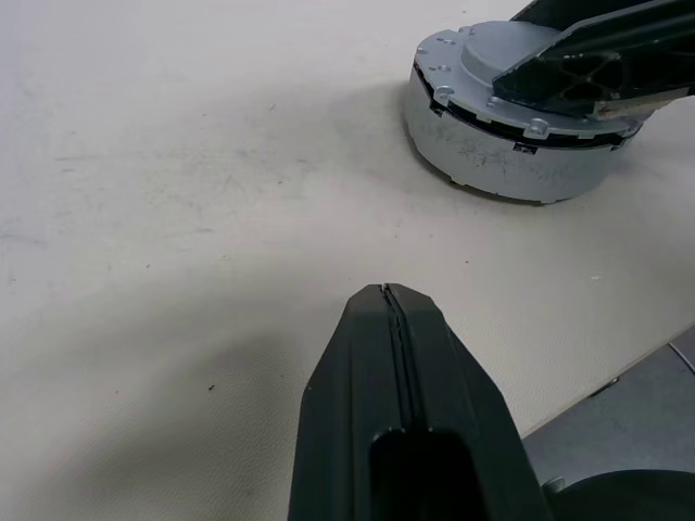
Of the two, the surface at (359, 72) and the surface at (293, 228), the farther is the surface at (359, 72).
Comparing the surface at (237, 164) and the surface at (553, 53), the more distant object is the surface at (237, 164).
The depth of the surface at (445, 112) is 14.5 cm.
The surface at (642, 331) sits 13.3 cm from the camera.
The camera sees the surface at (604, 169) at a depth of 15.3 cm.
A string stretched from the surface at (237, 164) to the surface at (359, 72) would measure 8.5 cm.
